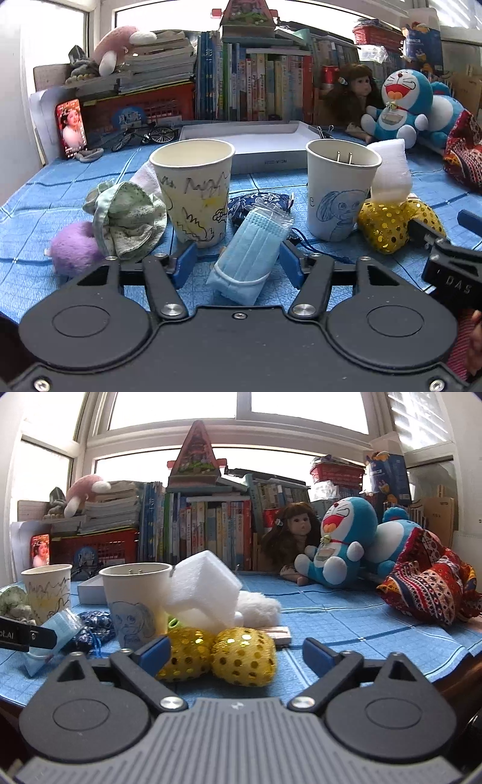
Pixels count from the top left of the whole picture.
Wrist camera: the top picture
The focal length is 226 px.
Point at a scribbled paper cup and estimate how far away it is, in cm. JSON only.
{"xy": [194, 193], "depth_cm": 18.2}
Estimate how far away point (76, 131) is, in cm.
48.6
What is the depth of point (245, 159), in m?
0.35
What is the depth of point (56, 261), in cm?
15.3
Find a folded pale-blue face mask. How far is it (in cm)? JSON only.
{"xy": [251, 252], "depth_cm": 17.2}
